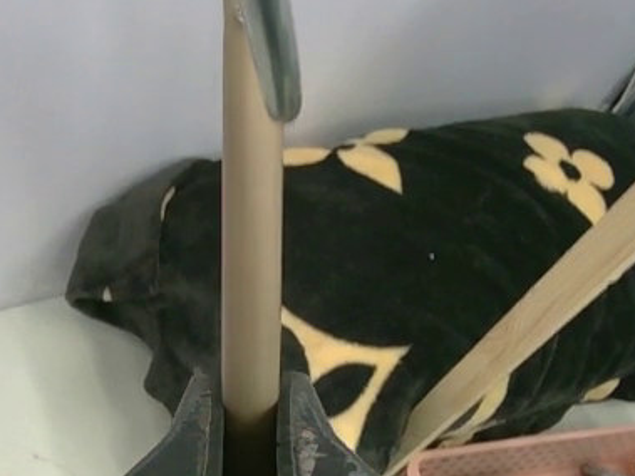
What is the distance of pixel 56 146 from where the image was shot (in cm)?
53.7

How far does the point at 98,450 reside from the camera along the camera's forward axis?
589mm

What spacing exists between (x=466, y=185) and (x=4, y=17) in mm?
362

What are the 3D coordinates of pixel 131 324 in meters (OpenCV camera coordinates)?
(-0.154, 0.071, 0.584)

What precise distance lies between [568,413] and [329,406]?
378mm

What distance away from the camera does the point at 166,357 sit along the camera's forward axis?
1.805 ft

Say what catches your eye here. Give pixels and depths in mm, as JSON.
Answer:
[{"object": "round wooden rod", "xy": [252, 227], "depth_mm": 118}, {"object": "metal hook", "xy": [263, 9], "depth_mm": 111}]

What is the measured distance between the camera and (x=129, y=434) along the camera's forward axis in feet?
1.987

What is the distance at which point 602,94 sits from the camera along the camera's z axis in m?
0.912

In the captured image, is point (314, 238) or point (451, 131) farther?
point (451, 131)

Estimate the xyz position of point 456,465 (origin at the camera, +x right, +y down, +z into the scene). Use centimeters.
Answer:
(11.9, 19.7, 62.3)

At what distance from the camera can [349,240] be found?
1.753 ft

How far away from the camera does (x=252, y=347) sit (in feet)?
0.389

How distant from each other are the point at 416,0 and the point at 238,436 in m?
0.565

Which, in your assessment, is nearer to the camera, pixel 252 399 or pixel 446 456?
pixel 252 399

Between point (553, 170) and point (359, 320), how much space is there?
25.5cm

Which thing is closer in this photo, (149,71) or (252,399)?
(252,399)

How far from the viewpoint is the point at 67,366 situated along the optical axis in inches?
24.69
